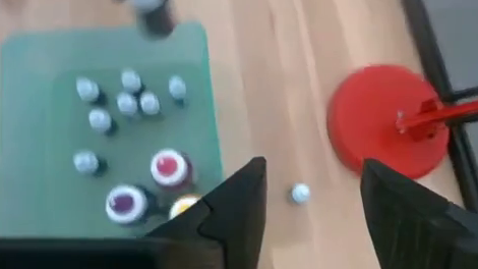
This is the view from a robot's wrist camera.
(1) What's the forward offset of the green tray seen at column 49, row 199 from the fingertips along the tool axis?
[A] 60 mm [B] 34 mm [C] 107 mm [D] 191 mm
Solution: D
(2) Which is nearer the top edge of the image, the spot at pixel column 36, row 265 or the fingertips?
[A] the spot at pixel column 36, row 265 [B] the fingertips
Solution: B
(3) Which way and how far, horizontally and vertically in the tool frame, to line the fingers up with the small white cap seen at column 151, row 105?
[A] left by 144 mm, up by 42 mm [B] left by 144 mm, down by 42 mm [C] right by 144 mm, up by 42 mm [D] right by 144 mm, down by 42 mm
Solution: B
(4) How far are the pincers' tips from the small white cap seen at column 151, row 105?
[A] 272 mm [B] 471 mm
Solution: A
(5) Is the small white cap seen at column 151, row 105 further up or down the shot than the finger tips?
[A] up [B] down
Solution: A
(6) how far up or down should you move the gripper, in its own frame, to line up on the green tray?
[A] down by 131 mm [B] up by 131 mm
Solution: A
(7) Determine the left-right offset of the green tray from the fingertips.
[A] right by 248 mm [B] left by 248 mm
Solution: B
